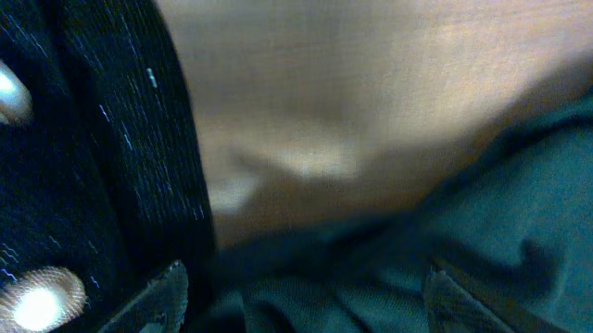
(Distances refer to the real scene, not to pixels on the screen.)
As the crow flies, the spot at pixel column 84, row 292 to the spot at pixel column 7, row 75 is 3.1 inches.
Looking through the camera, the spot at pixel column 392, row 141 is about 6.2 inches away.
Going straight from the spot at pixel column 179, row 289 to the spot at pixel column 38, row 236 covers 2.1 inches.
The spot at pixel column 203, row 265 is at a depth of 6.1 inches.
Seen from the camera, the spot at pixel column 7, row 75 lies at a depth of 3.9 inches.
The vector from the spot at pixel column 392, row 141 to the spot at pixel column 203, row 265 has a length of 4.6 inches.
